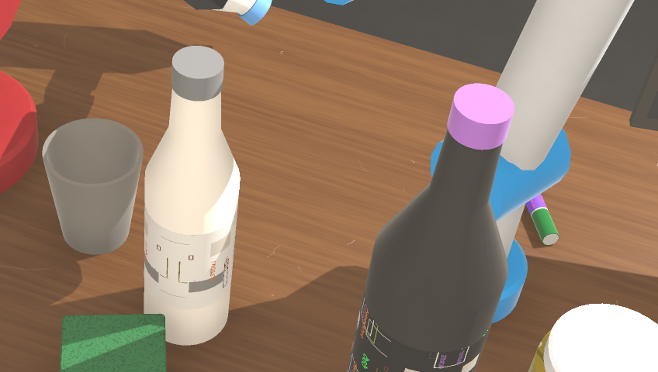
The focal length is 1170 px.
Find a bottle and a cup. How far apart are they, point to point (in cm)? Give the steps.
Bottle: pixel (441, 254), depth: about 61.3 cm
Cup: pixel (94, 161), depth: about 87.0 cm
Gap in the image plane: about 23.9 cm
Depth gap = 87.0 - 61.3 = 25.7 cm
Straight-line distance = sqrt(gap in the image plane^2 + depth gap^2) = sqrt(23.9^2 + 25.7^2) = 35.1 cm
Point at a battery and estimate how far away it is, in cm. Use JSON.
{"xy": [542, 220], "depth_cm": 92.7}
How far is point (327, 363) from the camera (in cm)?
82.1
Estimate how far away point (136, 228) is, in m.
0.89
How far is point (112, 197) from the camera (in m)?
0.82
